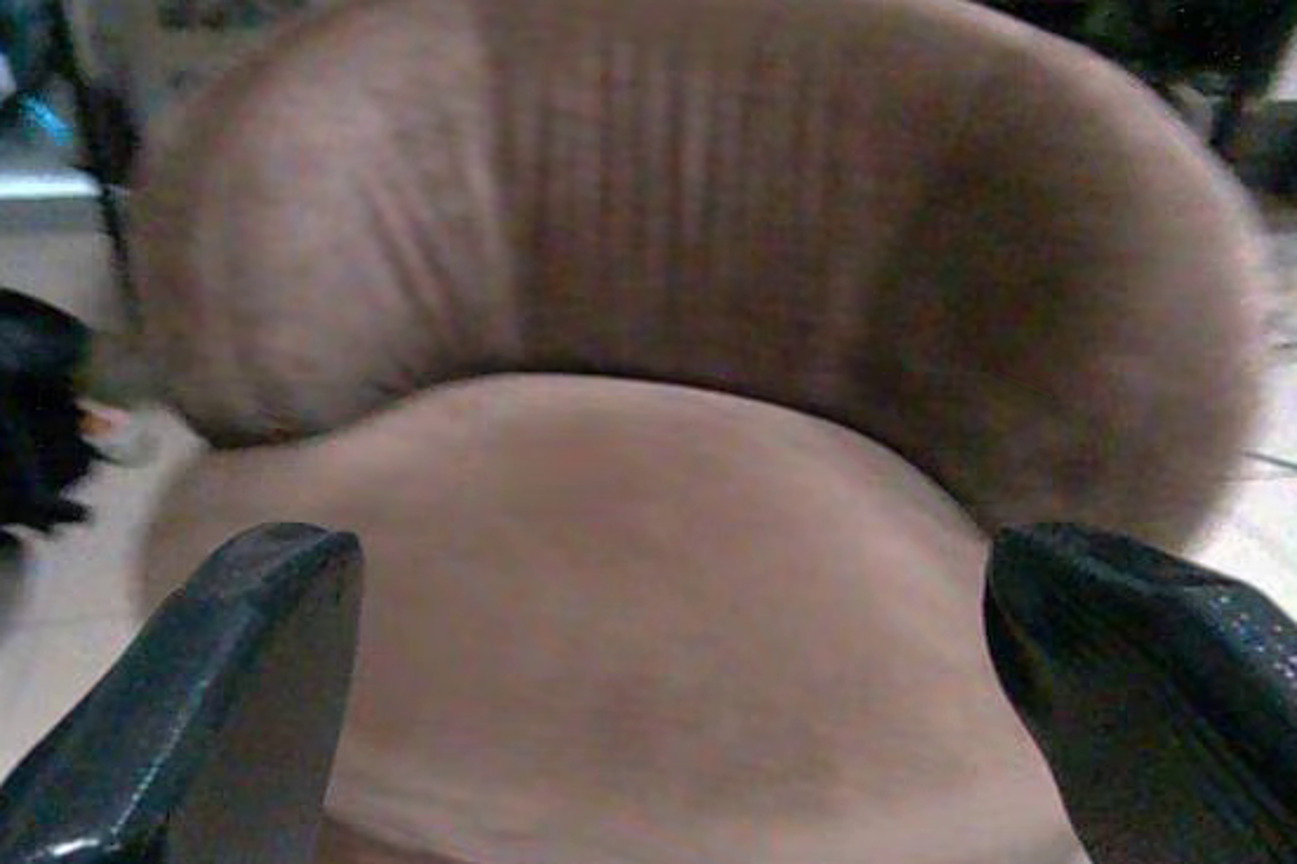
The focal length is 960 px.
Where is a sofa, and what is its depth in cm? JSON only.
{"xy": [648, 556], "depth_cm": 65.0}
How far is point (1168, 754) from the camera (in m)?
0.072
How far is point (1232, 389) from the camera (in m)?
0.597
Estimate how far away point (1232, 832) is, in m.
0.066
